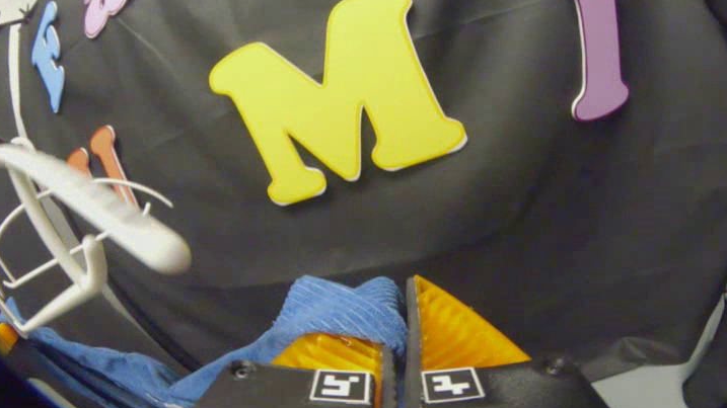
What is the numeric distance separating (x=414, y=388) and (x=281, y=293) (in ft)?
2.092

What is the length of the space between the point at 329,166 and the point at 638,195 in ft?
2.007

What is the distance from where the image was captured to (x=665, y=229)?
511 mm

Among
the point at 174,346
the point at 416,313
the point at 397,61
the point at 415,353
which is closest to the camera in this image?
the point at 415,353

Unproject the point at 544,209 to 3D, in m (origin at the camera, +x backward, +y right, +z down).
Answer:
(-0.511, 0.319, 0.021)

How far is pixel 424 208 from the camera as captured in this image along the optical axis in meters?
0.523

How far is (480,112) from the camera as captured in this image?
0.432m

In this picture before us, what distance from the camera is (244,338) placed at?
759 millimetres

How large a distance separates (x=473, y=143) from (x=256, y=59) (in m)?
0.375

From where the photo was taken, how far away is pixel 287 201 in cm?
55.9

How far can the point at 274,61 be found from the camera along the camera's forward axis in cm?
44.5

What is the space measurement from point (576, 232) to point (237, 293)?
0.729 m

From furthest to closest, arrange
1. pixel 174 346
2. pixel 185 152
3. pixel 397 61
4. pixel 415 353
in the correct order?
pixel 174 346 > pixel 185 152 > pixel 397 61 > pixel 415 353

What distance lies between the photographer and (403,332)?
0.347 feet

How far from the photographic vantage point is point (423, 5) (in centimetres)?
37.3

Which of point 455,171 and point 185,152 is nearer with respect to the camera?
point 455,171

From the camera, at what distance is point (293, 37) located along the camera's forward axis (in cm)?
42.8

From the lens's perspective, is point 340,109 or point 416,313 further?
point 340,109

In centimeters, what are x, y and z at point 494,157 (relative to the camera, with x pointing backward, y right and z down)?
(-46.3, 20.0, -7.7)

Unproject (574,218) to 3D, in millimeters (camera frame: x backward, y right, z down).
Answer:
(-521, 394, 46)

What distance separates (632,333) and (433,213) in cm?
93.4

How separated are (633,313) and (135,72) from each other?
4.754 ft

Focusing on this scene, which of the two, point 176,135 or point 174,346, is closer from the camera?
point 176,135
